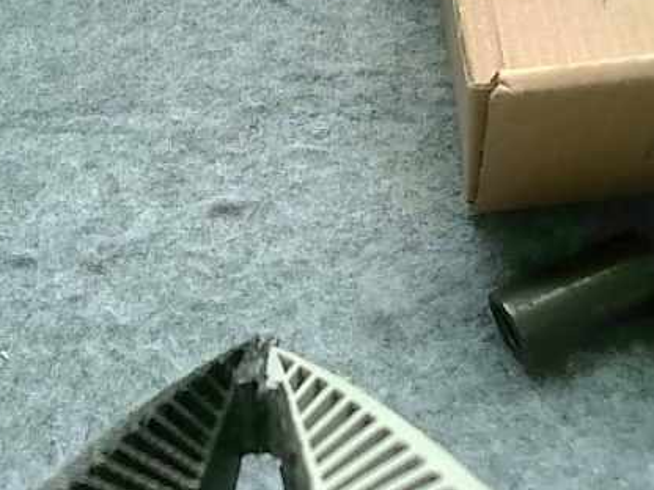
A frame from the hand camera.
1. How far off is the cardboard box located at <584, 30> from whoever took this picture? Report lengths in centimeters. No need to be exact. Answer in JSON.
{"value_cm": 18}
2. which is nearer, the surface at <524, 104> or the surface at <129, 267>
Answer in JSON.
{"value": "surface at <524, 104>"}
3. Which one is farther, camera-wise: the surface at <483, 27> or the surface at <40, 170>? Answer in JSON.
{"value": "surface at <40, 170>"}
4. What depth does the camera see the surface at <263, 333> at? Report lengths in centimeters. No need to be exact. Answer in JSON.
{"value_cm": 17}
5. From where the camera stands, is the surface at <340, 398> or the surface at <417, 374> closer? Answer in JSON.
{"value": "surface at <340, 398>"}
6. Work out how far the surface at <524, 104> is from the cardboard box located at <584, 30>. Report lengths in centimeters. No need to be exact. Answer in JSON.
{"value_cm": 7}
